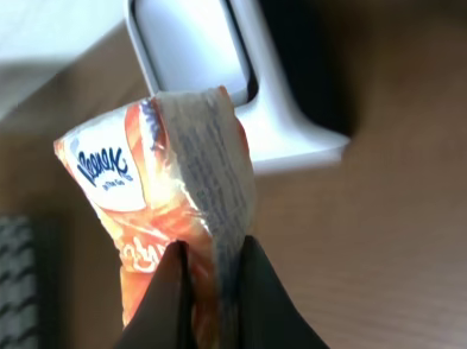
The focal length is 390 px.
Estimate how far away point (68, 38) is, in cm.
45.1
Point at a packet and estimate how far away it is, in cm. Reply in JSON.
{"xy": [156, 158], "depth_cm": 8.0}
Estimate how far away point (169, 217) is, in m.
0.08
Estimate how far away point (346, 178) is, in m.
0.21
